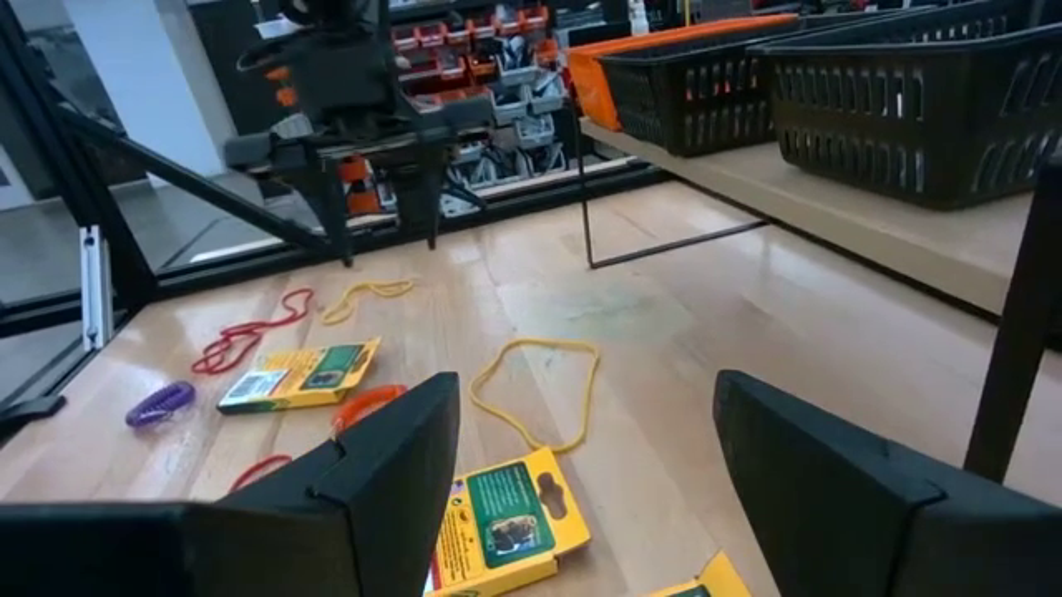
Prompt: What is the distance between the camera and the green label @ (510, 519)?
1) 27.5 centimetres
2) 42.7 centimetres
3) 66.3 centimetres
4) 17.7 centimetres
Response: 1

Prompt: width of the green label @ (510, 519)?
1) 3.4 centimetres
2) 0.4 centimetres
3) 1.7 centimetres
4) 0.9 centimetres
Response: 1

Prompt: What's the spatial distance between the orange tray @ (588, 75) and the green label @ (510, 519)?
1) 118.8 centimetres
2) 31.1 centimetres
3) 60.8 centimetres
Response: 2

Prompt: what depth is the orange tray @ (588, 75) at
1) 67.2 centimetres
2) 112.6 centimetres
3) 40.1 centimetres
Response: 3

